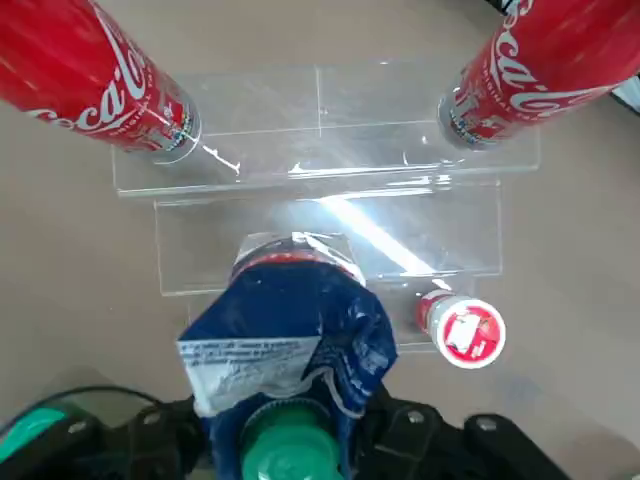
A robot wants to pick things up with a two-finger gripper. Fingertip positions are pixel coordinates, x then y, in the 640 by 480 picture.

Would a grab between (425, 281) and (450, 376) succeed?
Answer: Yes

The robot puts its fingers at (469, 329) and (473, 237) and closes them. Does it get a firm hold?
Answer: No

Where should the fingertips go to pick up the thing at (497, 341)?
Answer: [[430, 359], [484, 289]]

